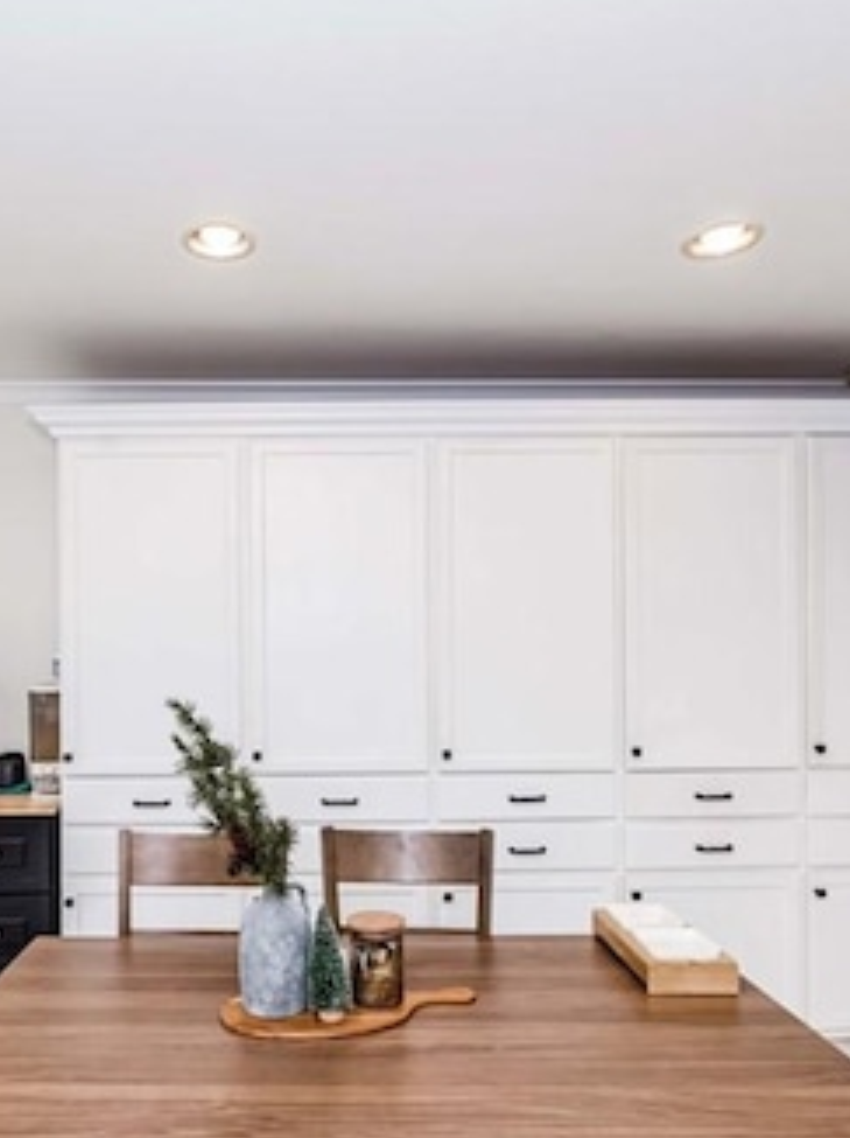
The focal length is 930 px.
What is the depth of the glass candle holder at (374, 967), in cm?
168.7
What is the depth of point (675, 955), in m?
1.716
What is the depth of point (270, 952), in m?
1.647
